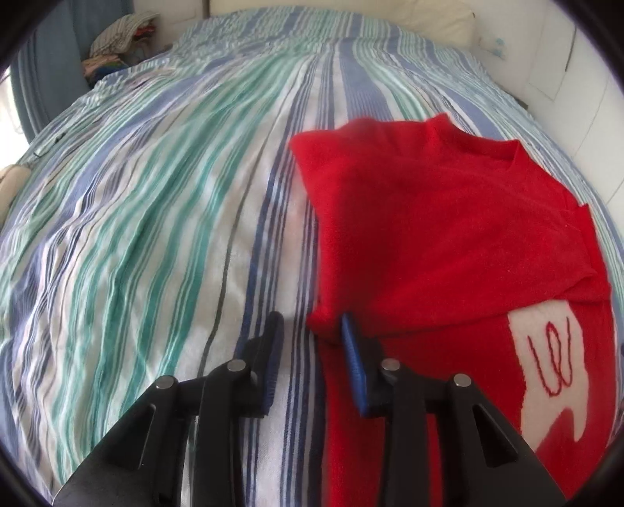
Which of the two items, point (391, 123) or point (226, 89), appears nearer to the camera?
point (391, 123)

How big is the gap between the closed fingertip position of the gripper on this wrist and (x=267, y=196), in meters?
0.081

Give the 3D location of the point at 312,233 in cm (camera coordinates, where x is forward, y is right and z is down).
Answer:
(13.5, 0.2, -1.5)

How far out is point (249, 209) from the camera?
14.1 cm

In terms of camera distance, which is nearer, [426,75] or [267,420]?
[267,420]

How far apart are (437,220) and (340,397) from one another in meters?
0.109

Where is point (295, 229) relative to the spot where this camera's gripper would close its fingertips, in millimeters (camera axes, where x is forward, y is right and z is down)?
(5, -8, -52)

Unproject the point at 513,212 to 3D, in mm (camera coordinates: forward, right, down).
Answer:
(127, 150, -35)

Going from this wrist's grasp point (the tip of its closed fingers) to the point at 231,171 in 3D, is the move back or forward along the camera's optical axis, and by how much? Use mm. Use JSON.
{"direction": "forward", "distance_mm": 28}

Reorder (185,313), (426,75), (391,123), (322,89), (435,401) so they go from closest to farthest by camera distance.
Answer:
(435,401)
(185,313)
(391,123)
(322,89)
(426,75)

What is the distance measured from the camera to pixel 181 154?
16.8 centimetres

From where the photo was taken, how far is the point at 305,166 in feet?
0.491

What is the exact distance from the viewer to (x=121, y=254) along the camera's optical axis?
116mm

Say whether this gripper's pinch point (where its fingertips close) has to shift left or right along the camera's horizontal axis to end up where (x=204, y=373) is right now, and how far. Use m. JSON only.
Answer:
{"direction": "left", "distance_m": 0.046}

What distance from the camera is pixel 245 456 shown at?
2.85 inches

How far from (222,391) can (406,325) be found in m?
0.082

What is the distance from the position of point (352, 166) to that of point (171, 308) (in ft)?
0.417

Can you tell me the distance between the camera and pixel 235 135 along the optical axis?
18.4cm

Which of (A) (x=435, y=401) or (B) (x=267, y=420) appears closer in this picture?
(A) (x=435, y=401)

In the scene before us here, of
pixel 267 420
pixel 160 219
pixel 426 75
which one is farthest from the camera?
pixel 426 75

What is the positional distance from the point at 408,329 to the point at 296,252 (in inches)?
2.71

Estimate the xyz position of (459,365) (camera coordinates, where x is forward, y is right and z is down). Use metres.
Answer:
(0.093, 0.073, 0.052)

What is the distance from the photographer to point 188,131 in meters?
0.188

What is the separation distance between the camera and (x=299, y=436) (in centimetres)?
8.0

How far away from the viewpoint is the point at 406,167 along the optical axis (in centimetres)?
14.3

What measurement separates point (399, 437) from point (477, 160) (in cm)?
24.9

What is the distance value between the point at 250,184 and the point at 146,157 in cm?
12.0
